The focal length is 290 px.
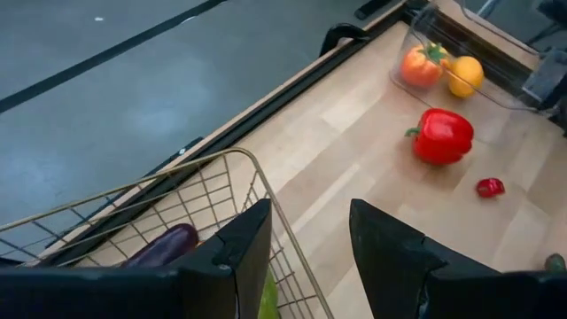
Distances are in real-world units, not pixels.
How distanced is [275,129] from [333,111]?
0.358 ft

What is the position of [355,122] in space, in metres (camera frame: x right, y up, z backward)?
(0.118, 0.068, -0.485)

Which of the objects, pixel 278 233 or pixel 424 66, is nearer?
pixel 278 233

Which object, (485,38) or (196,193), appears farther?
(485,38)

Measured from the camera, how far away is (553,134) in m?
0.526

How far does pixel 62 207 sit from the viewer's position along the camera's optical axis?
261 millimetres

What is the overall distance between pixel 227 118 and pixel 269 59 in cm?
49.1

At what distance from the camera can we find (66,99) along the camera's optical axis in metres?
1.432

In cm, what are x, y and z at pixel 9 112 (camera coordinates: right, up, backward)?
(-132.9, 24.0, -136.4)

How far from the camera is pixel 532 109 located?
54.5 cm

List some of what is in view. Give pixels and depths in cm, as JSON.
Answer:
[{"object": "tomato", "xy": [421, 65], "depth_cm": 49.0}, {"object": "orange fruit", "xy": [463, 75], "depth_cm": 50.3}, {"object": "purple eggplant", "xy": [164, 246], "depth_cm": 32.2}]

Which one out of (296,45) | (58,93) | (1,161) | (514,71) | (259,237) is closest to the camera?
(259,237)

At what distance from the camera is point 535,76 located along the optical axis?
21.93 inches

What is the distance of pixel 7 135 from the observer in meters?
1.313

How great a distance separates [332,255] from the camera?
0.380m

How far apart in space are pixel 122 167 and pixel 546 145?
1.459 metres

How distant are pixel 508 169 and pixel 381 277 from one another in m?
0.532

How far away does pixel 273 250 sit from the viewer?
0.373 meters
